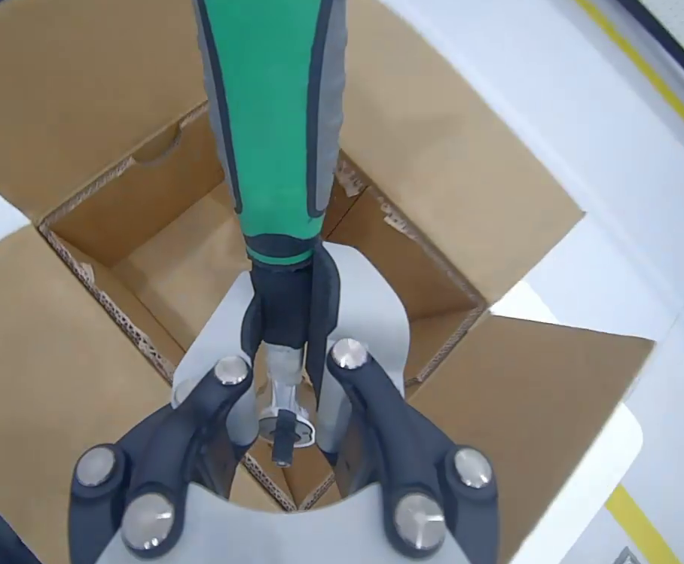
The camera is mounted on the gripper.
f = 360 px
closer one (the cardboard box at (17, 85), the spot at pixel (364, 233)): The cardboard box at (17, 85)
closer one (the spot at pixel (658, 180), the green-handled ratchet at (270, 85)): The green-handled ratchet at (270, 85)
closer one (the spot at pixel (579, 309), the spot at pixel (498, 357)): The spot at pixel (498, 357)
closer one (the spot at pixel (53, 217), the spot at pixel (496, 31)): The spot at pixel (53, 217)
